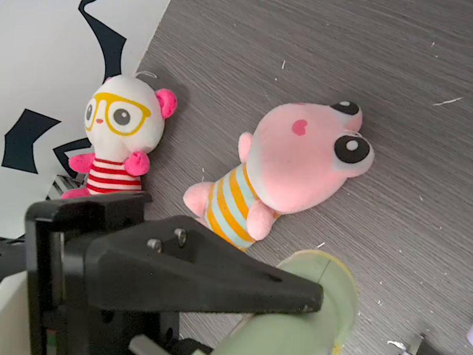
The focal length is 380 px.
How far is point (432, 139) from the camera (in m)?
0.355
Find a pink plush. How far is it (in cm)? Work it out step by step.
Pixel: (307, 151)
Edges: (255, 131), (308, 208)
Size in the image = √((308 − 255)² + (208 − 131)²) = 93 px
Real size ≈ 8.3 cm
Distance = focal length × real size / size in the image = 380 × 8.3 / 93 = 33.9 cm
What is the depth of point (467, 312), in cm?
32.2
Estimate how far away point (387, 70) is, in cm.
38.6
